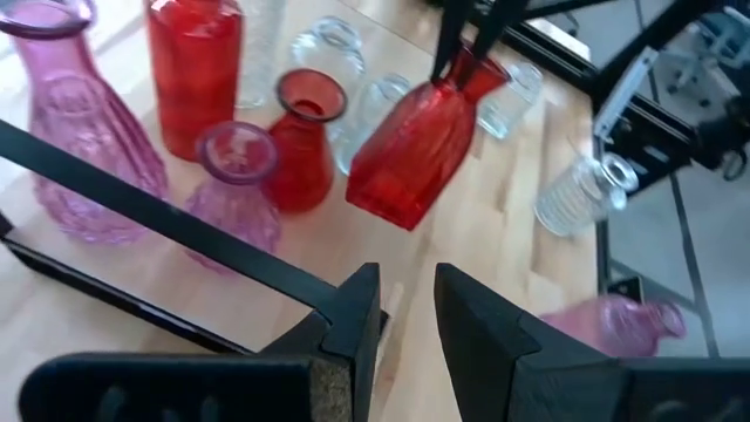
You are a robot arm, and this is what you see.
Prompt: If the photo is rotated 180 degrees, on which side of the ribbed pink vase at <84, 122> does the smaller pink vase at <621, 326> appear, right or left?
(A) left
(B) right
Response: (A) left

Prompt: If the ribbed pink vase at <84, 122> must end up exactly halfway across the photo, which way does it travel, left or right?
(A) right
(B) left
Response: (A) right

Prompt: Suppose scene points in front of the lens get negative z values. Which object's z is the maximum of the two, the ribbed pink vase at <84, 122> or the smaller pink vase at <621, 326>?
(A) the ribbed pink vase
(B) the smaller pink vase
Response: (A) the ribbed pink vase

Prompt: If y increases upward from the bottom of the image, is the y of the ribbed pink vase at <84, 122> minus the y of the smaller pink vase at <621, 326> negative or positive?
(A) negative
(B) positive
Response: (B) positive

